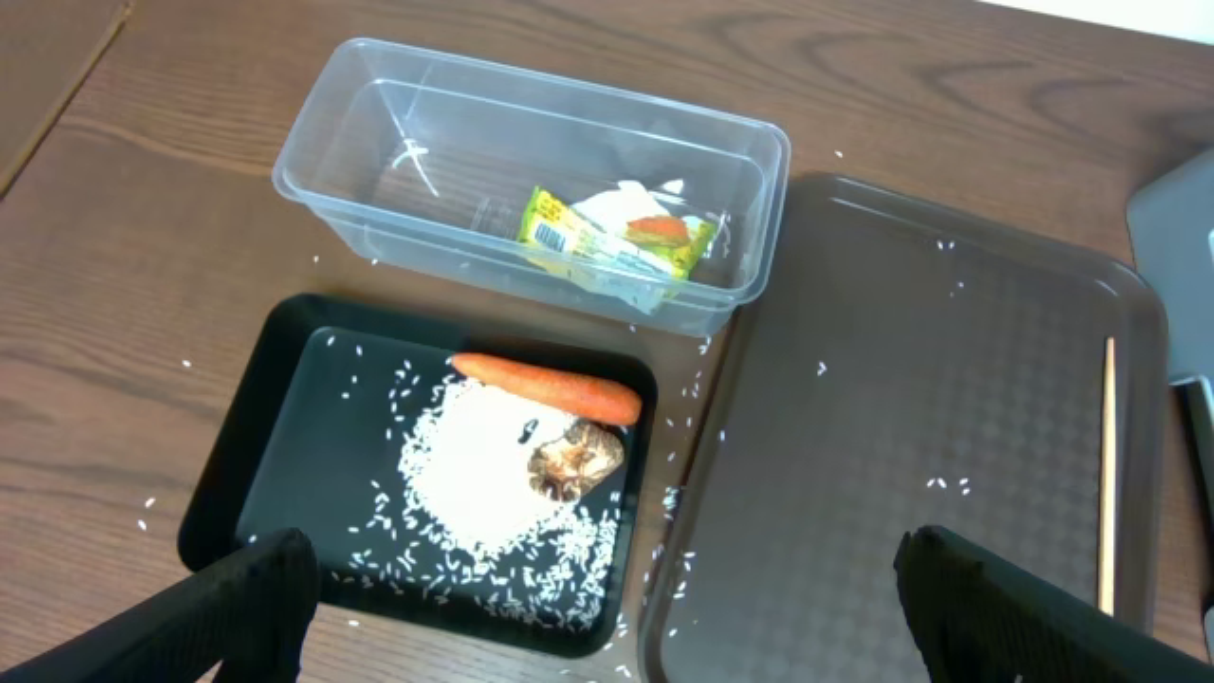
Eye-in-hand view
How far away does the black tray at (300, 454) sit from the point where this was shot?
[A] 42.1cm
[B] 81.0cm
A
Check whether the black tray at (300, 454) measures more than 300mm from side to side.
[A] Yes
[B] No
B
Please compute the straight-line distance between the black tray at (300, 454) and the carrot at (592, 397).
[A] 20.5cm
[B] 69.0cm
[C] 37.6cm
A
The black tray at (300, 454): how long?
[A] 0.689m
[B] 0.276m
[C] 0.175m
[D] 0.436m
B
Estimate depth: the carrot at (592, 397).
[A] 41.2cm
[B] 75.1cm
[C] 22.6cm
A
